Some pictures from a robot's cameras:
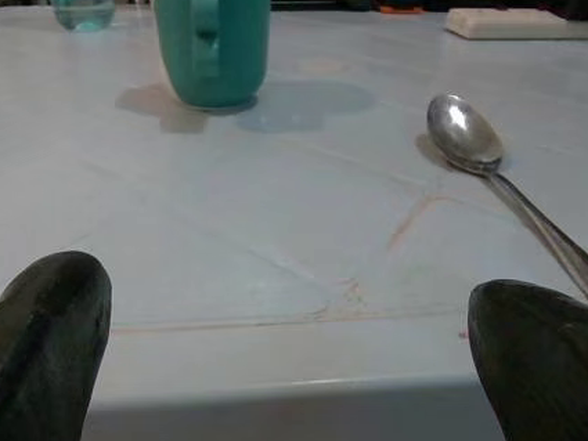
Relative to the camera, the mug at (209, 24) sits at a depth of 13.0 inches.
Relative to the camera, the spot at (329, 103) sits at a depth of 16.4 inches.
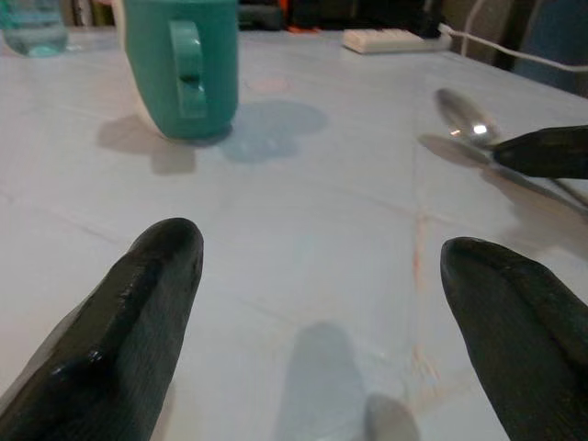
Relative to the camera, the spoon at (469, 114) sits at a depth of 11.3 inches.
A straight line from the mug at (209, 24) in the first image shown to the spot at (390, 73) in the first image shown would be 8.3 inches long.
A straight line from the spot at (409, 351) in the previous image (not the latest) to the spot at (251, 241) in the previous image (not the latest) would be 3.4 inches long.
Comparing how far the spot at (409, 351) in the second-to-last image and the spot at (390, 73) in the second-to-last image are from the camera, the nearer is the spot at (409, 351) in the second-to-last image.
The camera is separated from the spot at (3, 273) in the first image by 8.3 inches.
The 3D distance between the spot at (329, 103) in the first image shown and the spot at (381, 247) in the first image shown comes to 7.7 inches.
